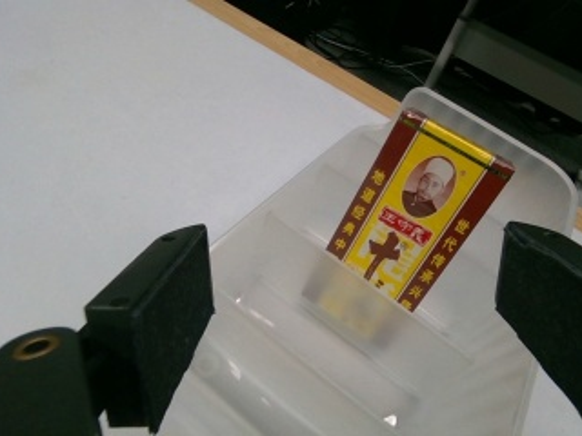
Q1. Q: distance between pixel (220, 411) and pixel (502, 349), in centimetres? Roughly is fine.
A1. Roughly 14 centimetres.

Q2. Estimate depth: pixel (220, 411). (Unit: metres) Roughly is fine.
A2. Roughly 0.20 metres.

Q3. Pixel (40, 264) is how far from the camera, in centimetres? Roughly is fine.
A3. Roughly 23 centimetres.

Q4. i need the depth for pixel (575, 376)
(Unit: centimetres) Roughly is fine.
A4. Roughly 7 centimetres.

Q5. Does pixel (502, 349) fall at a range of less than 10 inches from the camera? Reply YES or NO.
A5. YES.

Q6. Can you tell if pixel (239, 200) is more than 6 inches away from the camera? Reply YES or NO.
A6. YES.

